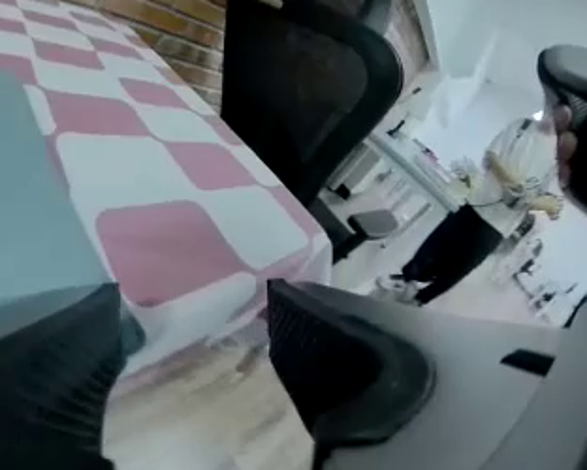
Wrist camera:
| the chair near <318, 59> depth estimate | 0.41m. |
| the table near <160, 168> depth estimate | 0.19m. |
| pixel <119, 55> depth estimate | 0.28m. |
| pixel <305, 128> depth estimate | 0.50m. |
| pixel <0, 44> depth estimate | 0.13m. |
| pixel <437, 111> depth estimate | 2.58m. |
